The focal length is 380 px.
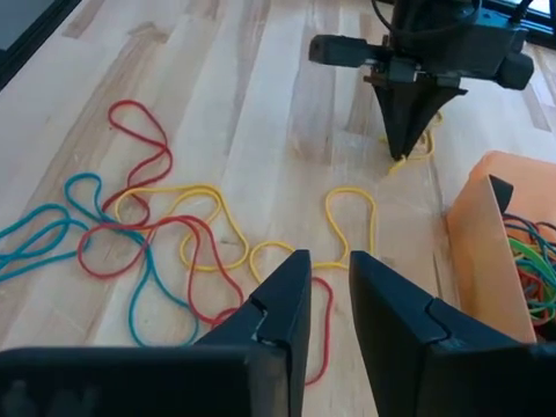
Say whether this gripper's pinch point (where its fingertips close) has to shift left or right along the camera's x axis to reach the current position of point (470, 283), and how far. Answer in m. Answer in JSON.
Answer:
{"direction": "right", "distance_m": 0.123}

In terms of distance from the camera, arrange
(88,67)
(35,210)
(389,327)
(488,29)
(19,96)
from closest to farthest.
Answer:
1. (389,327)
2. (488,29)
3. (35,210)
4. (19,96)
5. (88,67)

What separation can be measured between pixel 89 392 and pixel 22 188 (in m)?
0.282

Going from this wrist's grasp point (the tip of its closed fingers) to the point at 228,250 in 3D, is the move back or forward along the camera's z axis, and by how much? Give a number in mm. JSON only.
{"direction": "forward", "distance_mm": 158}

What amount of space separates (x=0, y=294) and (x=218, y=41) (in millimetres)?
302

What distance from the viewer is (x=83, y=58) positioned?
0.352 meters

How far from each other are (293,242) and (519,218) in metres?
0.200

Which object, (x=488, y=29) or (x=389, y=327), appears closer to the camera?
(x=389, y=327)

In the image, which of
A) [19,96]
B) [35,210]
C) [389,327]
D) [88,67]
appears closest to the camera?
[389,327]

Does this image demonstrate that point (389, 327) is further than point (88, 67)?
No

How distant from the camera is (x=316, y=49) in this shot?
0.287m

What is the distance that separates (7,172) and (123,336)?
14.8 cm

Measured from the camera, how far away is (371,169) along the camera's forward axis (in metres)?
0.334

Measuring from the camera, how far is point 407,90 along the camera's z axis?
311 mm

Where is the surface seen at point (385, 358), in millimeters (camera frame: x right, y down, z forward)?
(23, 32, 78)

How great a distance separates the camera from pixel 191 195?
28.8cm

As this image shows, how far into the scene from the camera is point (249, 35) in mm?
417

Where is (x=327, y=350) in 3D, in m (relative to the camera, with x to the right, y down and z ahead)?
(0.032, 0.090, 0.238)

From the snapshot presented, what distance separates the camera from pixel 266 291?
0.253ft

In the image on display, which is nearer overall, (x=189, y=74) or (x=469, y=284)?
(x=469, y=284)

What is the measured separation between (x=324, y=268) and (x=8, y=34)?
1.139ft

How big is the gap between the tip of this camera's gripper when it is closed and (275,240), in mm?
170

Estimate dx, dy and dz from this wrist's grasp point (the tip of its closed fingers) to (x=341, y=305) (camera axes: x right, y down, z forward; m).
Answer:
(0.026, 0.048, 0.149)

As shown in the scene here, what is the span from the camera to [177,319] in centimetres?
23.5

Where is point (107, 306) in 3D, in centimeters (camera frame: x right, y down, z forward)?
(-10.2, 5.9, 23.3)

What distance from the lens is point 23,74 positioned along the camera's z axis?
1.075 feet

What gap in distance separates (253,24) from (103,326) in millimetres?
352
